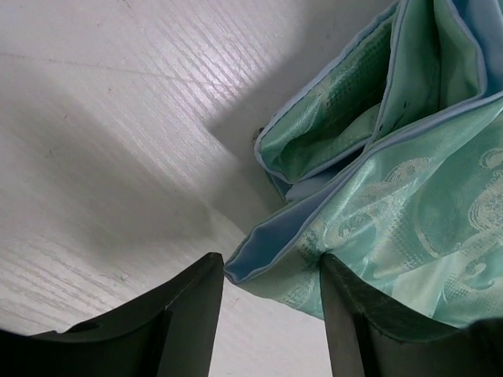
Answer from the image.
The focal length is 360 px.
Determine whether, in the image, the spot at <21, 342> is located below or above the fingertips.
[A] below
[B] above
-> [A]
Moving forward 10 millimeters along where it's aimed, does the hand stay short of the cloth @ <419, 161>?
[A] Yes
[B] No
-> [A]
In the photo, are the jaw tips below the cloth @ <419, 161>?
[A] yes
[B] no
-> [A]
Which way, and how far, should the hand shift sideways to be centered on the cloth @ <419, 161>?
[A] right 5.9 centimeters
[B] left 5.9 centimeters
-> [A]
